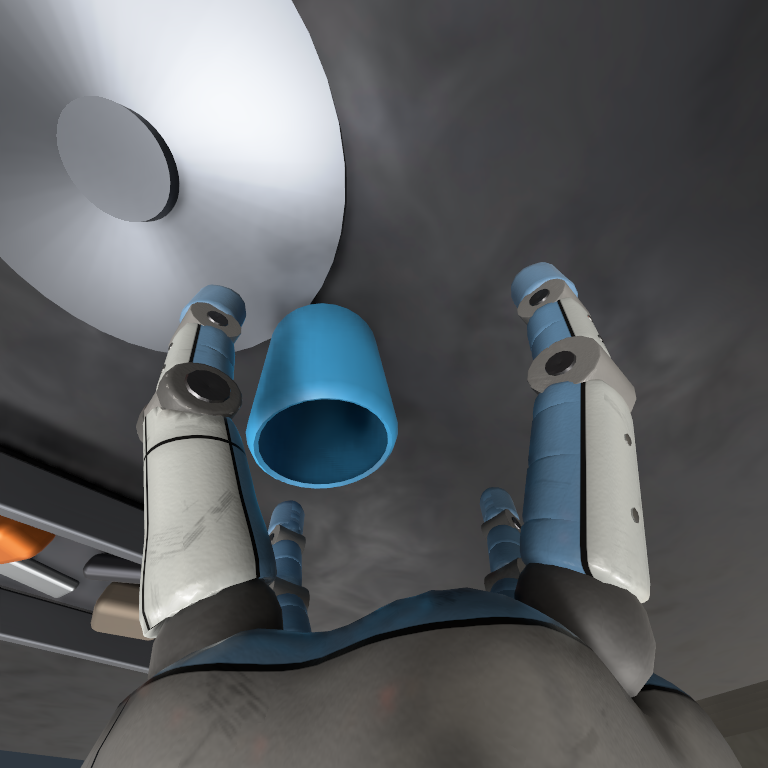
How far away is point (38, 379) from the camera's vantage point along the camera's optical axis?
0.171 m

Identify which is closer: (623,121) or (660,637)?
(623,121)

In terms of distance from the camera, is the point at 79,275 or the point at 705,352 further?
the point at 705,352

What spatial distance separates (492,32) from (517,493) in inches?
10.02

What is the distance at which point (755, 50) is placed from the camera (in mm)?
114

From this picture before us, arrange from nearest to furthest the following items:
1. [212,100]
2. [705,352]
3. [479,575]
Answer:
[212,100] → [705,352] → [479,575]

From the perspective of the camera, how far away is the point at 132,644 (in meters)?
0.279

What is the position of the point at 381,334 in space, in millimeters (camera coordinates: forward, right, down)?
(164, -1, -27)

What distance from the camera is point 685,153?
0.423ft

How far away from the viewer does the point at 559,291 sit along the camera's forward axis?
0.250 feet

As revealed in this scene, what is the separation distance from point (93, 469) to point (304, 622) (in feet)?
0.689

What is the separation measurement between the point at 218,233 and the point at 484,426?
0.590ft

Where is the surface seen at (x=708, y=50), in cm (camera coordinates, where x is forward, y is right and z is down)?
(11.4, 12.4, -12.8)

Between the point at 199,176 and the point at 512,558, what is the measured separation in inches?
7.28

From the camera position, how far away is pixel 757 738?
2116 mm

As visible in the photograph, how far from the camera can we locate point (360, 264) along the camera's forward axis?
5.77 inches

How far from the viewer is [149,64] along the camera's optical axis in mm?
99

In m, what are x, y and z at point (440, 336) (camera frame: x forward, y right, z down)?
(0.166, 0.032, -0.027)

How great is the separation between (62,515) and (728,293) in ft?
1.319

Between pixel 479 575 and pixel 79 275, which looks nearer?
pixel 79 275

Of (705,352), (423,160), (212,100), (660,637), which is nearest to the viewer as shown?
(212,100)

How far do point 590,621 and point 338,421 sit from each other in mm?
128

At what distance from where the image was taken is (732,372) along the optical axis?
184 millimetres
